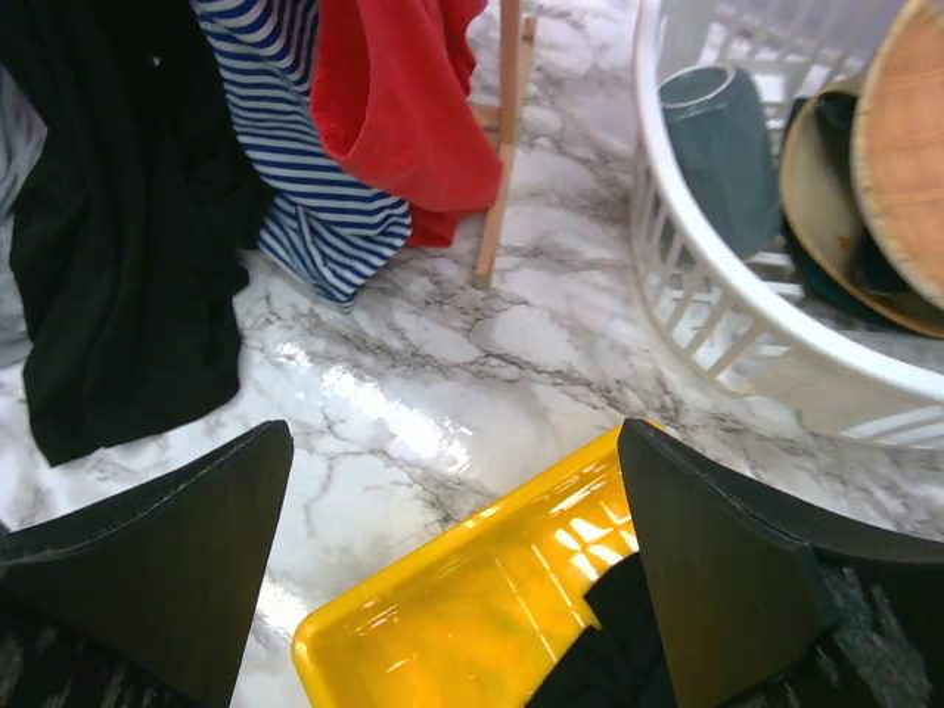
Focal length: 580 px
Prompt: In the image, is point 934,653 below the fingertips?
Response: yes

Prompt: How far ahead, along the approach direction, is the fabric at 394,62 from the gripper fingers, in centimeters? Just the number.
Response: 19.0

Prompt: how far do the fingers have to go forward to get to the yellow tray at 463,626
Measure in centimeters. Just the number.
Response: 2.4

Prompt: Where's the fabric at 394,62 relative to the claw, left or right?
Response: left

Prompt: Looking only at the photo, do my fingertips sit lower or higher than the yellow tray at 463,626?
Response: higher

